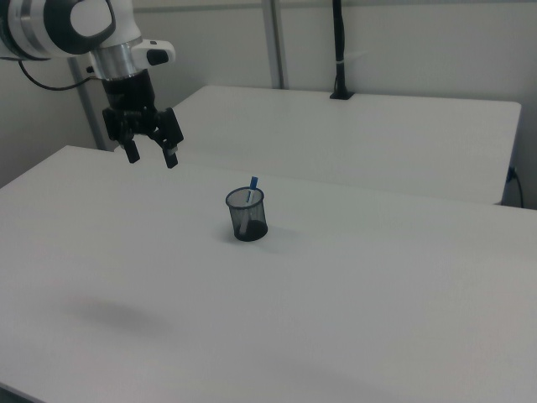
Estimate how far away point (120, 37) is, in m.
0.764
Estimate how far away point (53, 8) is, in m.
0.658
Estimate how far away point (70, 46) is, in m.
0.685
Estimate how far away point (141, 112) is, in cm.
83.9
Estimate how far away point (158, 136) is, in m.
0.850
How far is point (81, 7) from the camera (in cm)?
67.7
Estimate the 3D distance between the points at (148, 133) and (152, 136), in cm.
0.7
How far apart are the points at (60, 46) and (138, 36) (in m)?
0.147
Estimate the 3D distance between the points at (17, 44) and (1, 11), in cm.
4.7
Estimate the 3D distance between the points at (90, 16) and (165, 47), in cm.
13.5
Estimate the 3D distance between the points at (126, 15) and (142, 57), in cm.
6.4
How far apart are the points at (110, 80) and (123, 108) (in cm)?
4.8
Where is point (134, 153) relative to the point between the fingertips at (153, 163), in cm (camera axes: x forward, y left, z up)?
1.6, 3.9, 2.0
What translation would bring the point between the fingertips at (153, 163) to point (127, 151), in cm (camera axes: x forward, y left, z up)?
0.3, 4.9, 2.1
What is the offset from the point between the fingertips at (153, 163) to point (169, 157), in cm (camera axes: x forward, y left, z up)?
-4.1, -3.6, 0.7
